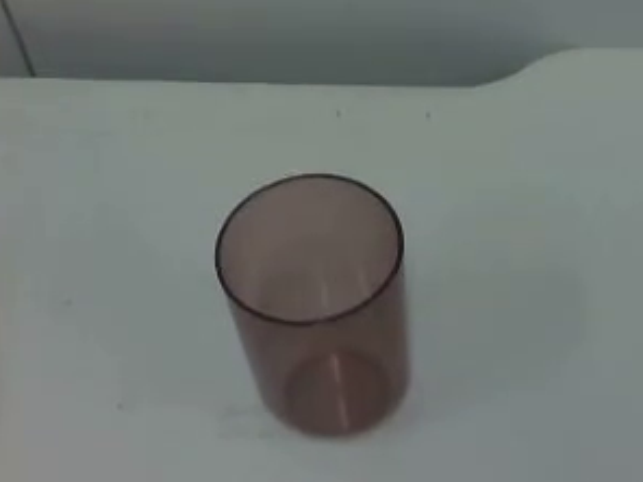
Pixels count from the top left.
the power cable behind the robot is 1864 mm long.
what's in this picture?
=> a see-through, brownish-purple cup stands on a plain pale surface with a grey strip behind it.
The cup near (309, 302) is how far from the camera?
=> Close to 0.548 m.
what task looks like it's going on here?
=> maybe picking up the cup
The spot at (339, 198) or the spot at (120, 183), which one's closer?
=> The spot at (339, 198) is in front.
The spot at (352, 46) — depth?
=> 0.697 m from the camera.
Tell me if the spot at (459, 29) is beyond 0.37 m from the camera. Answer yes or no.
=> Yes.
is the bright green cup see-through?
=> it's see-through, but brownish-purple, not green
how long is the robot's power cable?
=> 1864 mm
